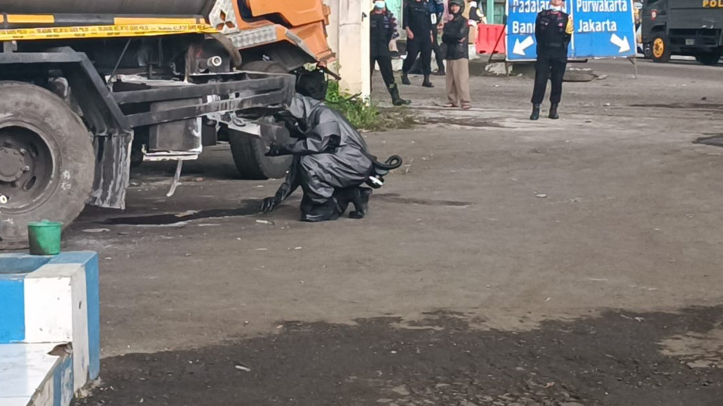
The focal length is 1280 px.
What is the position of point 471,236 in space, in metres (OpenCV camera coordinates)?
(0.79, 0.24, 9.24)

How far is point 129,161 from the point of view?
9386mm

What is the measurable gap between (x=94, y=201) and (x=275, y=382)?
399cm

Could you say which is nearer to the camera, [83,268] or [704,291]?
[83,268]

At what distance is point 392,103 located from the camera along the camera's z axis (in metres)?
20.2

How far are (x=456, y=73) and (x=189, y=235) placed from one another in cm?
1122

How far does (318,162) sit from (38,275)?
15.5 ft

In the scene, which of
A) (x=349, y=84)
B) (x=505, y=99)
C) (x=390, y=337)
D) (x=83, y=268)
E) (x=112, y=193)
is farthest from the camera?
(x=505, y=99)

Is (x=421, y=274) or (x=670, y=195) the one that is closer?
(x=421, y=274)

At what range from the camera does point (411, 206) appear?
34.8 feet

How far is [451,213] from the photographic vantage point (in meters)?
10.3

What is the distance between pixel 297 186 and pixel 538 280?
9.20 feet

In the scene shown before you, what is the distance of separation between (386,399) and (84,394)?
1252 millimetres

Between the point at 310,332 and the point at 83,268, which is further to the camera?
the point at 310,332

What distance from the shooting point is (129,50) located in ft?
32.6

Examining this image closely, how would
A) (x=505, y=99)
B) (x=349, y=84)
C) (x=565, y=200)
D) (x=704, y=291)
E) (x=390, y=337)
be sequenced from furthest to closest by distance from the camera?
(x=505, y=99) > (x=349, y=84) > (x=565, y=200) > (x=704, y=291) > (x=390, y=337)

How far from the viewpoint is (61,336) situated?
5.09m

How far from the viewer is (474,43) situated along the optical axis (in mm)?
34229

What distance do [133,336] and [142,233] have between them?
2988 millimetres

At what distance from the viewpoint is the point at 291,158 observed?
492 inches

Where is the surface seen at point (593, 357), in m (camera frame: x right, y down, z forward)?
(1.12, 0.75, 6.19)

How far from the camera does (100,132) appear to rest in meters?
9.32

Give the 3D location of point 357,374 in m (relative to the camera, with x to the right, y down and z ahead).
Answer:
(-0.02, 0.77, 5.80)
